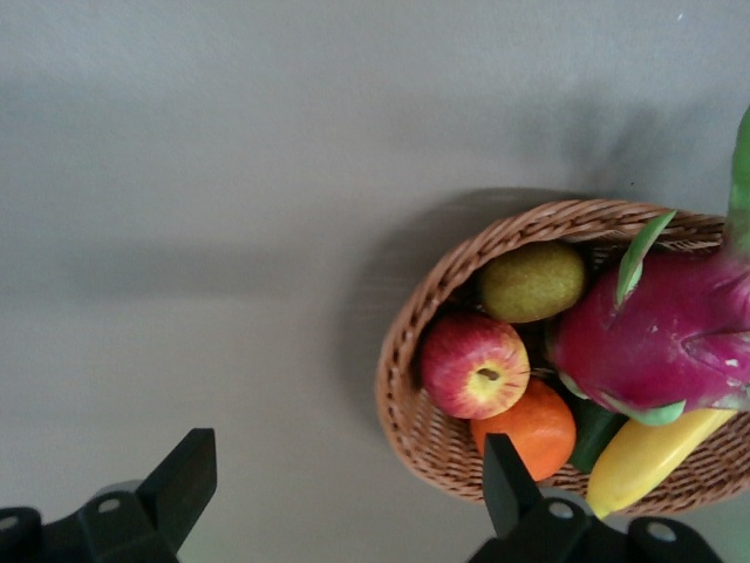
Moving the apple over to the banana requires a horizontal shift in the frame to the right.
To bring the green fruit at (532, 282) to the horizontal middle of the image, push it to the left.
Along the image's vertical axis, the apple is displaced from the green fruit at (532, 282) in this direction: down.
Looking at the image, the green fruit at (532, 282) is positioned relative to the banana in this vertical direction: up.
